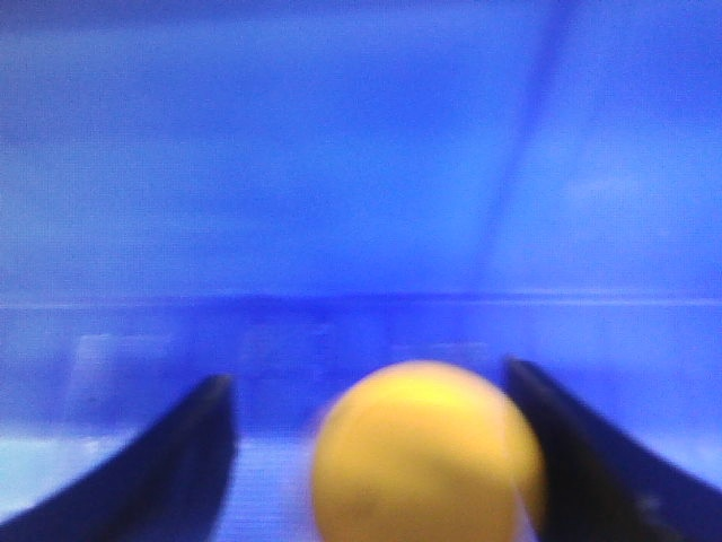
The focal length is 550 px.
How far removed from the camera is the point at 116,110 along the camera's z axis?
0.09m

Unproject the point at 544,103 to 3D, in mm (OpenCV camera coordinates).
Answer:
(30, -25, 89)

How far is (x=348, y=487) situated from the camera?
0.09 m

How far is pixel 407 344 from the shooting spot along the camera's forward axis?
0.18 meters

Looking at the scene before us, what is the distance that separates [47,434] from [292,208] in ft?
0.40

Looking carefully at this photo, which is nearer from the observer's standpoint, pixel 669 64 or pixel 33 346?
pixel 669 64

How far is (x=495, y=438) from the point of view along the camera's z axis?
0.09 metres

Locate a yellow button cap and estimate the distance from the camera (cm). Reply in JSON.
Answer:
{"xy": [423, 452], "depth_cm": 9.1}

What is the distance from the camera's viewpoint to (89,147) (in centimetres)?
10.2

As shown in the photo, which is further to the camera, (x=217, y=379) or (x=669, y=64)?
(x=217, y=379)

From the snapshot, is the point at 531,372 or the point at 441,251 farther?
the point at 441,251

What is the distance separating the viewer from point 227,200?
120mm

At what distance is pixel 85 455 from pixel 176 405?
3.89 inches

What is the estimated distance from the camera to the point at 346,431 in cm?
9.3

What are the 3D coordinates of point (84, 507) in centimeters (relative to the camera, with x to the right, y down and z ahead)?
(-3.4, 3.1, 7.0)

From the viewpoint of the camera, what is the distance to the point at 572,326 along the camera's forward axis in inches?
6.88

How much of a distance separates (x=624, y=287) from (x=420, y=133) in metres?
0.11

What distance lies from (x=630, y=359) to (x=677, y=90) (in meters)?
0.11
